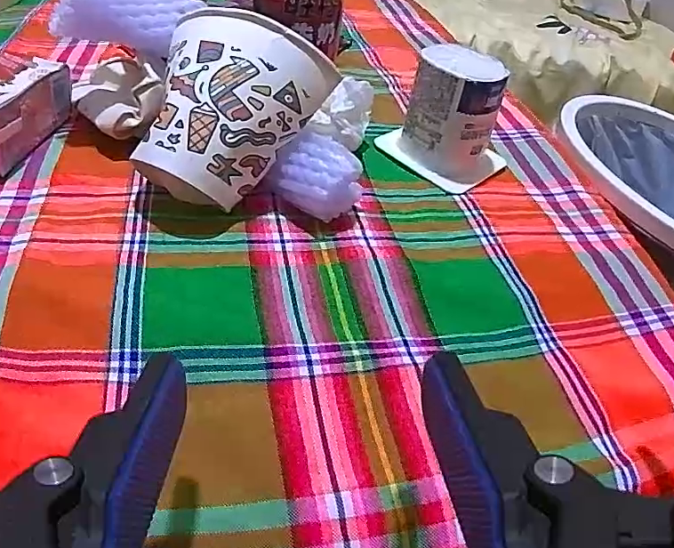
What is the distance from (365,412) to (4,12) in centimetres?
48.3

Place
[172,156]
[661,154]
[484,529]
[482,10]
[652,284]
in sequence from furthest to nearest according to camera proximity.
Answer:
[482,10] → [661,154] → [652,284] → [172,156] → [484,529]

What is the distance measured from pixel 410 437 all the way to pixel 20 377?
0.128 metres

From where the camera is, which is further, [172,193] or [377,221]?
[377,221]

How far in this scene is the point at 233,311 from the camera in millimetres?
197

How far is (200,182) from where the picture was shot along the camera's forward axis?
209 millimetres

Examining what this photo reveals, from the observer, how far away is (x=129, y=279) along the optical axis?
0.198m

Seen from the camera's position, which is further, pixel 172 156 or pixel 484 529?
pixel 172 156

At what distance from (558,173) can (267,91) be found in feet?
0.637

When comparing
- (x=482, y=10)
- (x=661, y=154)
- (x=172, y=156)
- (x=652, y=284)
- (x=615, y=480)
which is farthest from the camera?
(x=482, y=10)

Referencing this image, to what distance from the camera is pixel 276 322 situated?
196mm

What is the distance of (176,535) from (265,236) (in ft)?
0.434

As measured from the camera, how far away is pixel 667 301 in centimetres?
24.3

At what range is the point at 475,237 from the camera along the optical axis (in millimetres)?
254

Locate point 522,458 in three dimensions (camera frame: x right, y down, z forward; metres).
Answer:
(0.031, 0.032, 0.086)

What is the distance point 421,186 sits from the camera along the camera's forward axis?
281mm

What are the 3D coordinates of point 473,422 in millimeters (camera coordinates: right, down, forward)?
(25, 27, 95)

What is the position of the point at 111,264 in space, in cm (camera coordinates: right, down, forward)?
(-8.8, -0.3, 20.2)

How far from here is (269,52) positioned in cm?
21.5

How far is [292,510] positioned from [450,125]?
0.666 ft

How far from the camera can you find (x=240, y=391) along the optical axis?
6.80 inches

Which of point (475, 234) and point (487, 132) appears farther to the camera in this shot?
point (487, 132)

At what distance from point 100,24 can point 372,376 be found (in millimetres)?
203
